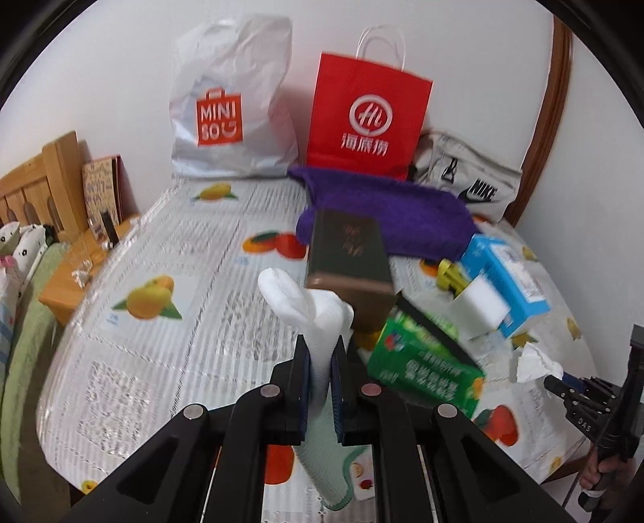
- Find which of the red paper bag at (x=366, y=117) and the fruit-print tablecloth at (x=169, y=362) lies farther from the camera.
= red paper bag
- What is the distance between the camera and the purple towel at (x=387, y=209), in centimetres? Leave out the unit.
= 43.2
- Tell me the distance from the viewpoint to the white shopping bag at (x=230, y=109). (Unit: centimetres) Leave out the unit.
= 31.1
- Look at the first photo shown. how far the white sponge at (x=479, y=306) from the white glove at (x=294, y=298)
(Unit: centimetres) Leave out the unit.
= 18.1
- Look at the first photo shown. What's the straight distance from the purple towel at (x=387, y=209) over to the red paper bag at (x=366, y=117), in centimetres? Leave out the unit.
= 19.3
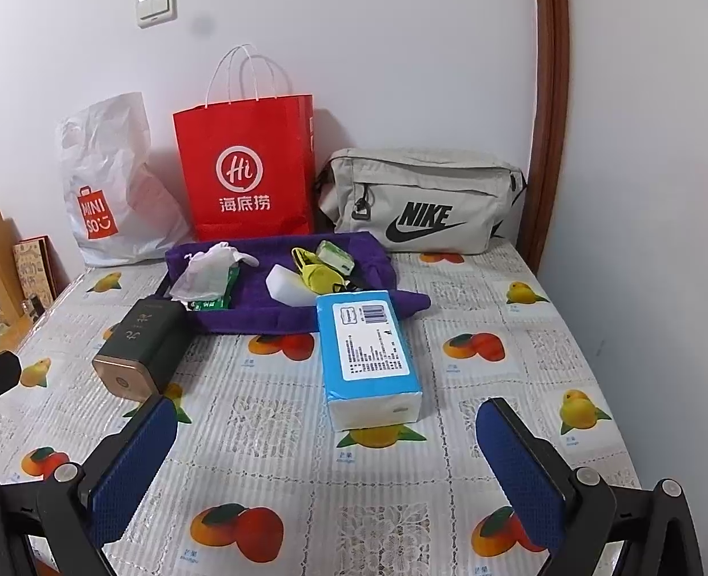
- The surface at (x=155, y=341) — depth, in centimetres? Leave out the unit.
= 34.6
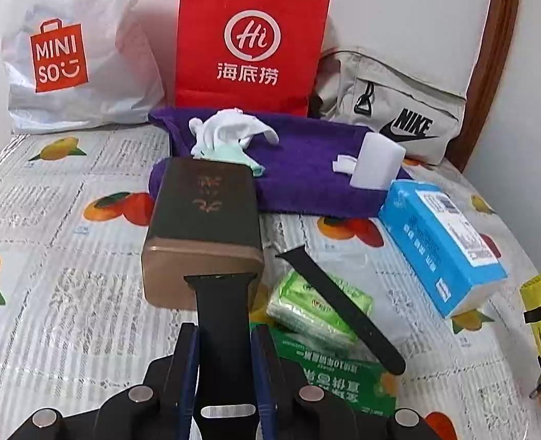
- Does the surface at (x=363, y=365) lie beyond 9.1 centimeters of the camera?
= yes
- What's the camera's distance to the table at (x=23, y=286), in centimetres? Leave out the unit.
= 19.4
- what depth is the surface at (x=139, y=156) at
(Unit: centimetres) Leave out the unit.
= 37.7
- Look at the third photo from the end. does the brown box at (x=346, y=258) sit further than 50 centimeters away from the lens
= no
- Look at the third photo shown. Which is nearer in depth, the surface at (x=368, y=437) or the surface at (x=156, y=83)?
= surface at (x=368, y=437)
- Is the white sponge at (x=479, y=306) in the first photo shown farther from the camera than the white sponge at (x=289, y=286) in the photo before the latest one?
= no
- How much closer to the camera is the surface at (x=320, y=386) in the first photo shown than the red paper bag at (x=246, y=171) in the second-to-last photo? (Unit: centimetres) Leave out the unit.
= 45.5
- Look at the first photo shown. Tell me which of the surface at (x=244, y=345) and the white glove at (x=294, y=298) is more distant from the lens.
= surface at (x=244, y=345)
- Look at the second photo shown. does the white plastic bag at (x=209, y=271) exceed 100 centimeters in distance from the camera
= no
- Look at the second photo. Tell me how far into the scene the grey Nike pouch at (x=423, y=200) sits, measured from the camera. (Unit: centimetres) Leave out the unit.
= 58.2
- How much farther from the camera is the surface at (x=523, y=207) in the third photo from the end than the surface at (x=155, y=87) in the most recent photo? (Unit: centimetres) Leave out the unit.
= 16.0
